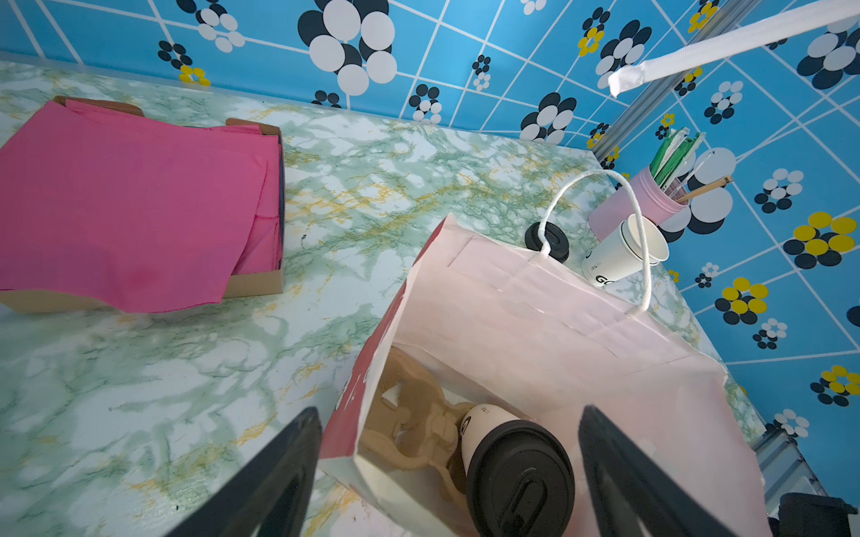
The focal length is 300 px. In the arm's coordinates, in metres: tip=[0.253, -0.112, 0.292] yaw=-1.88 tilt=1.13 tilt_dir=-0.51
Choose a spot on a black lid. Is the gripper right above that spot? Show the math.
Black lid: at (521, 472)
Going straight down, the gripper lands at: (337, 463)
Offset right in the image ~ 0.123 m
Offset up in the image ~ -0.010 m
Image right, in the arm's axes = (cos(yaw), sin(yaw)) = (cos(-1.88), sin(-1.88)) = (-0.304, -0.953)
Image up, in the arm's axes = (-sin(yaw), cos(yaw)) = (0.953, -0.304)
Move = offset right * image right + offset up * image up = 0.123 * (-0.304, -0.953) + (-0.010) * (0.953, -0.304) = (-0.047, -0.114) m
Target = tip + move = (0.253, -0.112) + (-0.047, -0.114) = (0.206, -0.226) m
Length of the move = sqrt((-0.047)**2 + (-0.114)**2) = 0.123 m
Lined up (within 0.02 m)? 0.123 >= 0.02, so no
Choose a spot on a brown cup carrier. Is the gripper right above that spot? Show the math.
Brown cup carrier: at (410, 433)
Going straight down, the gripper lands at: (337, 463)
Offset right in the image ~ 0.067 m
Offset up in the image ~ 0.024 m
Image right, in the arm's axes = (cos(yaw), sin(yaw)) = (cos(-1.88), sin(-1.88)) = (-0.304, -0.953)
Image up, in the arm's axes = (-sin(yaw), cos(yaw)) = (0.953, -0.304)
Move = offset right * image right + offset up * image up = 0.067 * (-0.304, -0.953) + 0.024 * (0.953, -0.304) = (0.003, -0.071) m
Target = tip + move = (0.253, -0.112) + (0.003, -0.071) = (0.256, -0.183) m
Length of the move = sqrt(0.003**2 + (-0.071)**2) = 0.071 m
Lined up (within 0.02 m)? 0.071 >= 0.02, so no
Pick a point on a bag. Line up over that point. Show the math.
Bag: at (526, 342)
Going straight down, the gripper lands at: (337, 463)
Offset right in the image ~ 0.122 m
Offset up in the image ~ 0.076 m
Image right, in the arm's axes = (cos(yaw), sin(yaw)) = (cos(-1.88), sin(-1.88)) = (-0.304, -0.953)
Image up, in the arm's axes = (-sin(yaw), cos(yaw)) = (0.953, -0.304)
Move = offset right * image right + offset up * image up = 0.122 * (-0.304, -0.953) + 0.076 * (0.953, -0.304) = (0.035, -0.139) m
Target = tip + move = (0.253, -0.112) + (0.035, -0.139) = (0.288, -0.251) m
Length of the move = sqrt(0.035**2 + (-0.139)**2) = 0.143 m
Lined up before the move (within 0.02 m)? 0.143 >= 0.02, so no
